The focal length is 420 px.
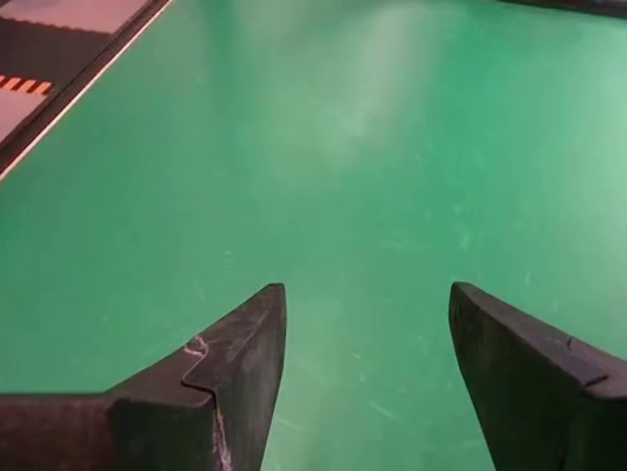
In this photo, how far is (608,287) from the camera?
249 mm

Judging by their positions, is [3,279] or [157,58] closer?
[3,279]

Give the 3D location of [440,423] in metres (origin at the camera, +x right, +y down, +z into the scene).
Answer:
(0.061, 0.090, 0.201)

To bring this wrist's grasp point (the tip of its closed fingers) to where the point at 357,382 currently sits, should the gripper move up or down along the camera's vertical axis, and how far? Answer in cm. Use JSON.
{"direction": "down", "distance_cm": 5.6}

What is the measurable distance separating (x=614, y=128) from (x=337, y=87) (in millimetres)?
239

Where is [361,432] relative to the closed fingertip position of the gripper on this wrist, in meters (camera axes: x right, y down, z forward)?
(0.006, 0.074, 0.090)

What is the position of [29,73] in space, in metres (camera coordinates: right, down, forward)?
(-1.254, -0.714, 1.931)

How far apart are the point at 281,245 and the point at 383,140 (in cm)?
12.5

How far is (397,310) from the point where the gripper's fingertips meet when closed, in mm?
135

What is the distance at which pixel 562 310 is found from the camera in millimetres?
239

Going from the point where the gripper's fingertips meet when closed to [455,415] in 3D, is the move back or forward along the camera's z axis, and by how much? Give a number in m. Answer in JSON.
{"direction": "forward", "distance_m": 0.095}

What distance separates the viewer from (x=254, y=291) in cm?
24.4

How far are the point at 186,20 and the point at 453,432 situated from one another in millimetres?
436

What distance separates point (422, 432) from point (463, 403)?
0.026 m

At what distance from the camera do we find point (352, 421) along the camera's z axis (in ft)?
0.661

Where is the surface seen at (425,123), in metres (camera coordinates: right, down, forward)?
(0.091, -0.091, 0.342)

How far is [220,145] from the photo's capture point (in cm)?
31.8

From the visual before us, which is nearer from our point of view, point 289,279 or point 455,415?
point 455,415

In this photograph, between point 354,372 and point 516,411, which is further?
point 354,372

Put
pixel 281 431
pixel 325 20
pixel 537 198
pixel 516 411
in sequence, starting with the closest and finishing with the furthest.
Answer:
1. pixel 516 411
2. pixel 281 431
3. pixel 537 198
4. pixel 325 20

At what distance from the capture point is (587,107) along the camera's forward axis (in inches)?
14.30

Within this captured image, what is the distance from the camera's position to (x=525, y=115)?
0.354 m

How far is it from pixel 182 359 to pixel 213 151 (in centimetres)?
26.4

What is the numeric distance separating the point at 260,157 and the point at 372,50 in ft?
0.604

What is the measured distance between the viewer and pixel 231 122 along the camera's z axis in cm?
33.6

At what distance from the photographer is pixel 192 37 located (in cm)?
41.5

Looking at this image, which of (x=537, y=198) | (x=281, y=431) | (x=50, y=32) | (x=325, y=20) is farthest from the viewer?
(x=50, y=32)
